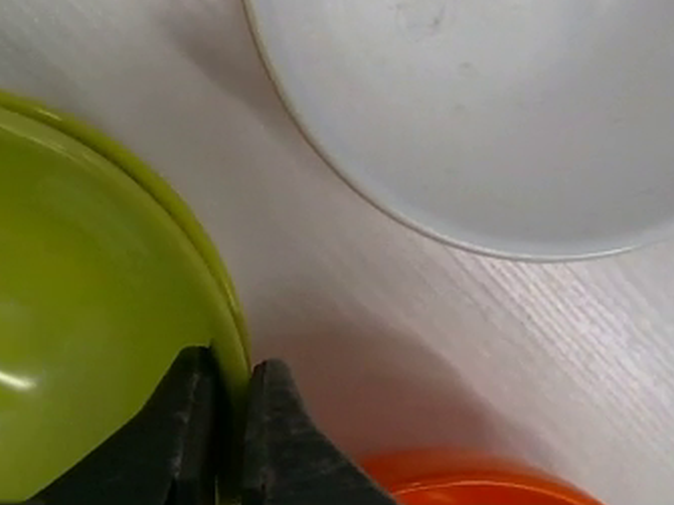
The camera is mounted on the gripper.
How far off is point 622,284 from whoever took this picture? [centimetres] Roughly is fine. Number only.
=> 21
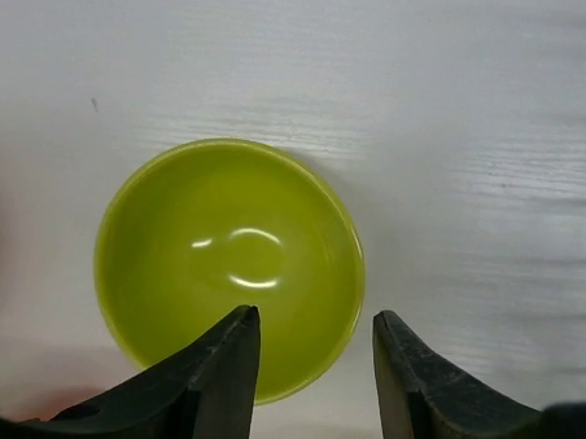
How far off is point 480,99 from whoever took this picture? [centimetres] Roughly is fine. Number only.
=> 24
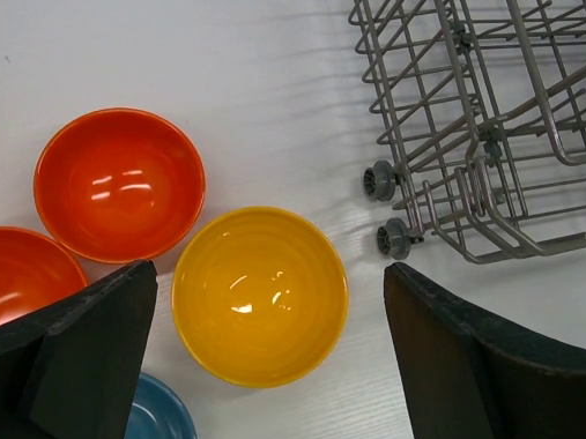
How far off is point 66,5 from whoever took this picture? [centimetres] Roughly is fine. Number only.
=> 38
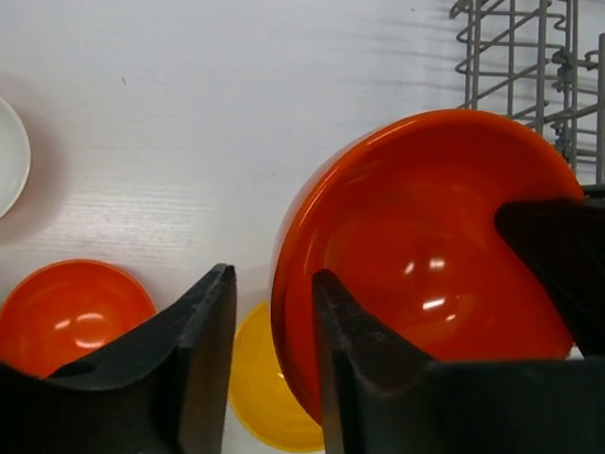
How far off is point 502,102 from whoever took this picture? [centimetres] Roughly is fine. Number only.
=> 46
